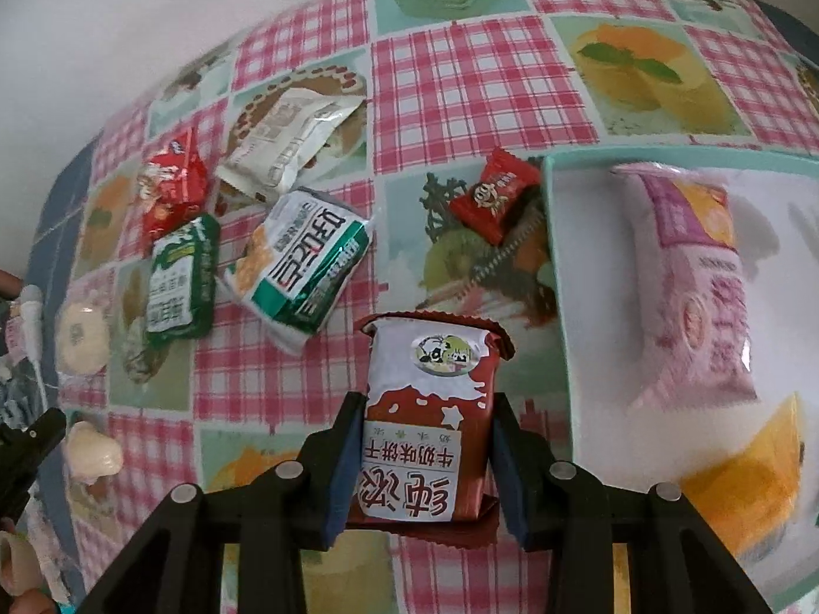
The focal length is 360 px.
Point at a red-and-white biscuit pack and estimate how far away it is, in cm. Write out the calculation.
Position in the image: (432, 365)
Opposite edges: (364, 417), (491, 417)
Apparent size = 491 − 364 = 127 px
Real size ≈ 3.8 cm
Distance from the camera = focal length × real size / apparent size = 360 × 3.8 / 127 = 10.8 cm
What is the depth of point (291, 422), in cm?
16.1
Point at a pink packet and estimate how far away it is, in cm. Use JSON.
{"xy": [695, 322], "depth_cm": 9.7}
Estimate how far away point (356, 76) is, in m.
0.205
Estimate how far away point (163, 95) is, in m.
0.255
